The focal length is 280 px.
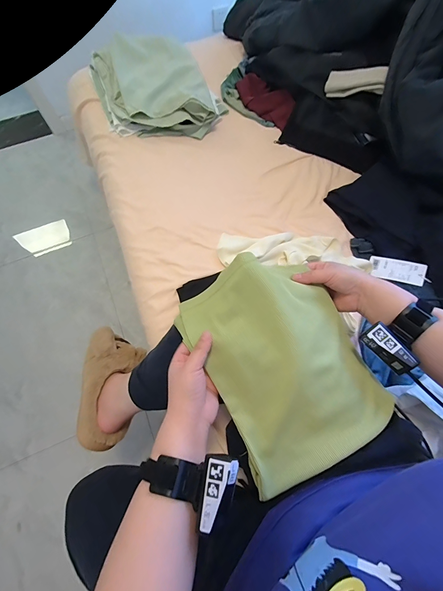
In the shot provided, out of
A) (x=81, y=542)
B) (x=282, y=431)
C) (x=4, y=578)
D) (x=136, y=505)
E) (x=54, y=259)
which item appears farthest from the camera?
(x=54, y=259)

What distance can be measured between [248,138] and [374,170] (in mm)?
363

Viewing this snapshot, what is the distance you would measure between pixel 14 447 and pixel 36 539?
28.4 centimetres

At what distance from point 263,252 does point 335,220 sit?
238 millimetres

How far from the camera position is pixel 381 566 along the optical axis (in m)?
0.195

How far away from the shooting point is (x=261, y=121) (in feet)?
2.792

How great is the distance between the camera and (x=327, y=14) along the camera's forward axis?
0.704m

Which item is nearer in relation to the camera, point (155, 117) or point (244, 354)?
point (244, 354)

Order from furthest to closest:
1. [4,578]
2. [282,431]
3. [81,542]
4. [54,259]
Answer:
1. [54,259]
2. [4,578]
3. [81,542]
4. [282,431]

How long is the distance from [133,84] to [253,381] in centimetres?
91.6

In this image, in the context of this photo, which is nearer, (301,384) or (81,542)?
(301,384)

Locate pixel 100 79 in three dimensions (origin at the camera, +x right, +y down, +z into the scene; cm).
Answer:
(-38.7, -69.4, 88.3)

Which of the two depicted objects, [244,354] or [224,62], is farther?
[224,62]

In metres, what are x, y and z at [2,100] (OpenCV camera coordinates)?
(-1.611, -1.434, 2.021)

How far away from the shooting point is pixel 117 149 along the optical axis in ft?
2.709

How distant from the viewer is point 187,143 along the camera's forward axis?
0.815 meters

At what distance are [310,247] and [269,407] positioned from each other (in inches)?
15.89

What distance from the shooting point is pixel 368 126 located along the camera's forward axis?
74.4 cm

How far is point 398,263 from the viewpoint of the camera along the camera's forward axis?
2.030ft

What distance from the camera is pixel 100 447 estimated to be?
0.581m

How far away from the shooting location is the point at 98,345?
0.644 metres

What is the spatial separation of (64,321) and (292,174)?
100.6 centimetres

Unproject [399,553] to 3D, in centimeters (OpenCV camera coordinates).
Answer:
(12.7, 18.5, 19.7)
